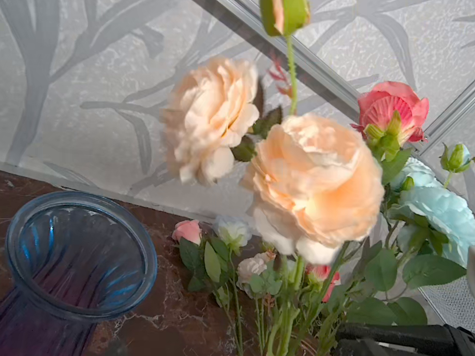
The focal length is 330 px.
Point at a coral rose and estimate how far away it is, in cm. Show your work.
Location: (313, 172)
Opposite edges: (285, 254), (341, 125)
Size in pixels = √((341 − 285)² + (254 − 125)²) = 141 px
True size ≈ 7.1 cm
Distance from the camera = focal length × true size / size in pixels = 330 × 7.1 / 141 = 16.6 cm
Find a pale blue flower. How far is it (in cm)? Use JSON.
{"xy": [436, 203], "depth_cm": 28.9}
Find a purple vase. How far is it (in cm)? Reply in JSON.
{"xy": [81, 253], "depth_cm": 26.5}
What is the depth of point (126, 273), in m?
0.254
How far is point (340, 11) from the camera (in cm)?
57.2
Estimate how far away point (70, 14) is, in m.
0.439
